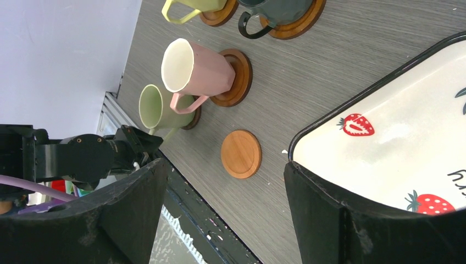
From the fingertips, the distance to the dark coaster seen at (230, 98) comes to 12.2 inches.
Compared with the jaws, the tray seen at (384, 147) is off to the right.
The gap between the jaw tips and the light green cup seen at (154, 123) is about 15.0 inches.
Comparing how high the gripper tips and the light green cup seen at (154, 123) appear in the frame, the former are lower.
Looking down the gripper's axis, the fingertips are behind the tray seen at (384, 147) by 3.7 inches.
